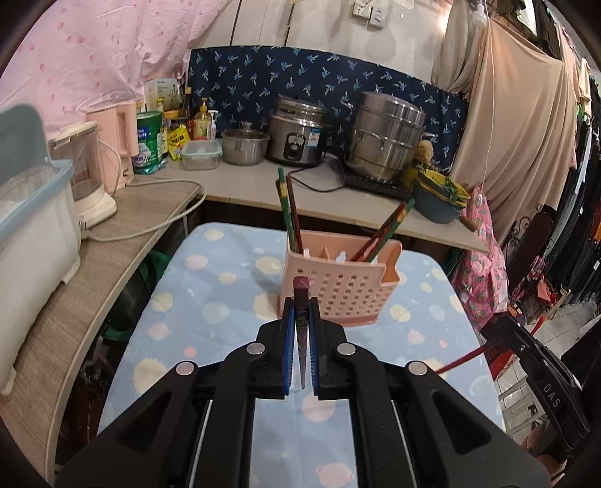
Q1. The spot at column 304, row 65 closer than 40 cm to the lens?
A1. No.

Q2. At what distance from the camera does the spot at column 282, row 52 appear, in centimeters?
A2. The depth is 79.3 cm.

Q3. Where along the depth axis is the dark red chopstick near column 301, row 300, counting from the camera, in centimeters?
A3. Its depth is about 11.1 cm.

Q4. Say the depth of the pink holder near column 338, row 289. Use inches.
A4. That's 12.9 in.

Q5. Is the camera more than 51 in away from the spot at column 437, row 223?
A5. No.

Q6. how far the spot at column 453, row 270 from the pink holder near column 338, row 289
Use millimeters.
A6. approx 848 mm

